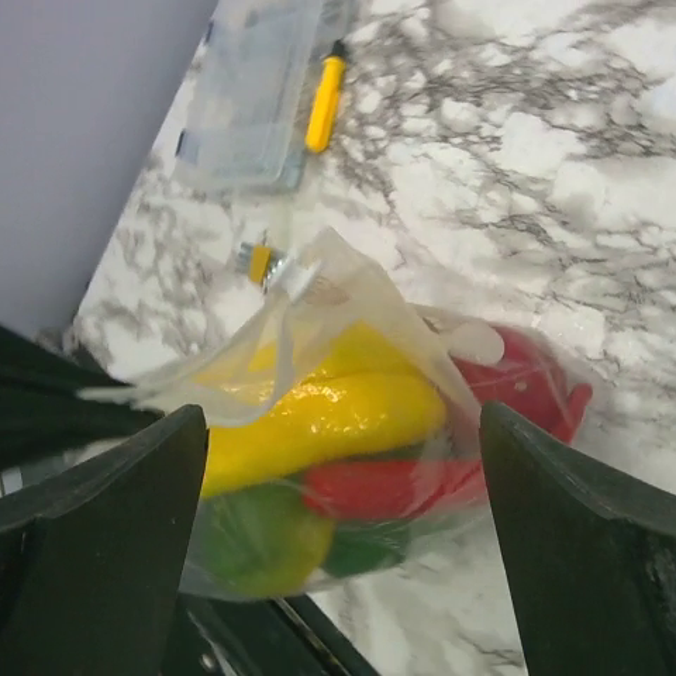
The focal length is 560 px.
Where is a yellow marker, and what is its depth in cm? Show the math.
Location: (323, 99)
Opposite edges: (314, 153), (337, 54)
Apparent size = sqrt((337 - 314)^2 + (153 - 54)^2) = 102 px
Actual size: about 8.9 cm
Distance from the camera = focal length * actual size / apparent size = 560 * 8.9 / 102 = 48.9 cm
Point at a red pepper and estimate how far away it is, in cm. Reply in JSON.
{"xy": [530, 387], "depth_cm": 28.3}
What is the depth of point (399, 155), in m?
0.44
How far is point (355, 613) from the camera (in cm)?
38.2
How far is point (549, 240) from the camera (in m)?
0.35
